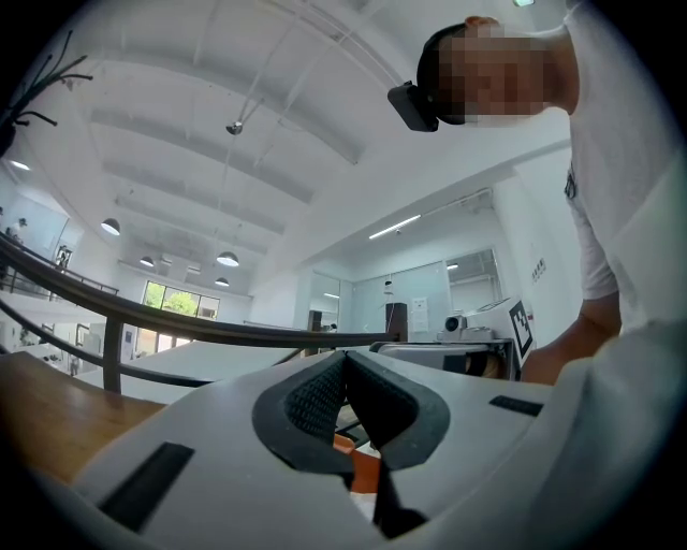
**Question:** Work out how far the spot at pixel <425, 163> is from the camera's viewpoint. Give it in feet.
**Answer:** 5.9

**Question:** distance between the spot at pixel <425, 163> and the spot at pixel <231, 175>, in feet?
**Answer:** 13.7

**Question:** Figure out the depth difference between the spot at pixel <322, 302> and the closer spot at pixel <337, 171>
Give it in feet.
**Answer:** 5.7

